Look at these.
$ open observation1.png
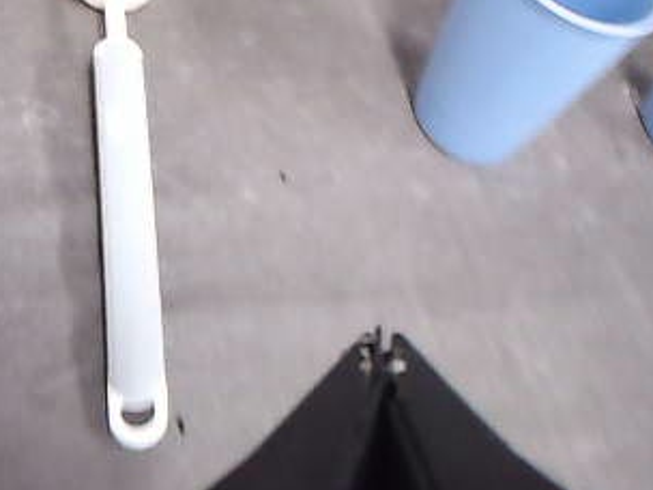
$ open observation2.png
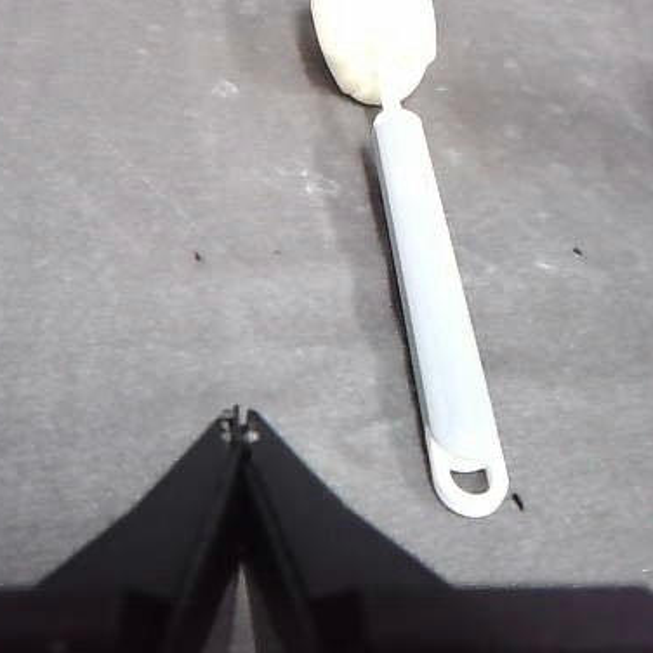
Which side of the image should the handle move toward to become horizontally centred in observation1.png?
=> right
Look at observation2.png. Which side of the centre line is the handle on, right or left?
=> right
